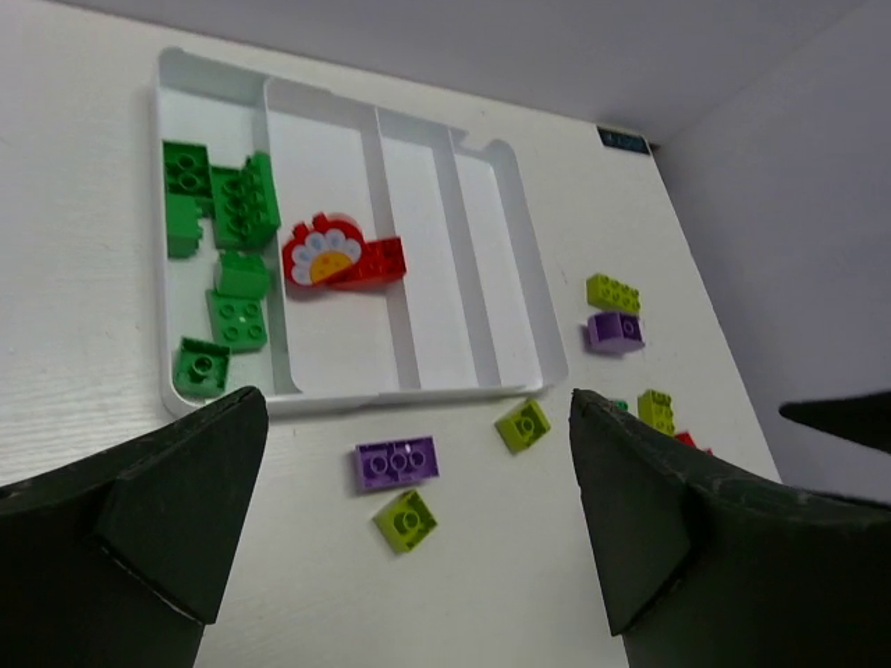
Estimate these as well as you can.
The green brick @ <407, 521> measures 4 cm across.
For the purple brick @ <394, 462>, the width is 3 cm.
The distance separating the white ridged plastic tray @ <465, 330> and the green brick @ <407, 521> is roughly 18 cm.
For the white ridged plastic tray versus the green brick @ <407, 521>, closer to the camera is the green brick.
